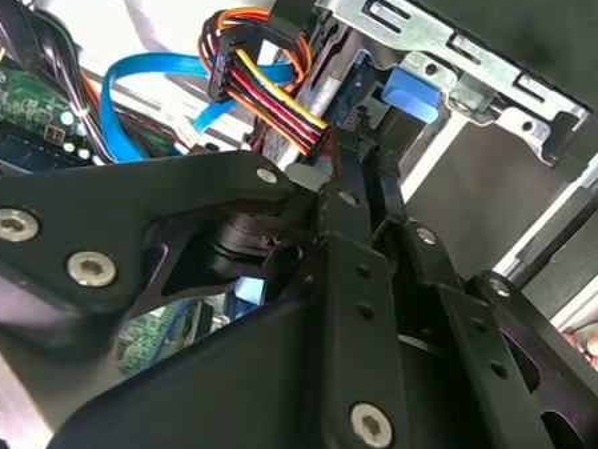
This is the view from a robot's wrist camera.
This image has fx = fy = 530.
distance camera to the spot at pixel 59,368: 7.2 centimetres
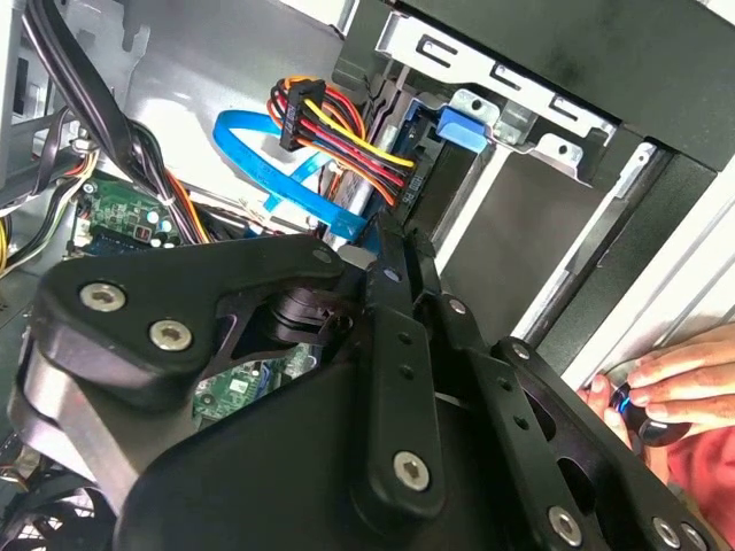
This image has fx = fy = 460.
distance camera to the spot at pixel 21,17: 13.2 centimetres
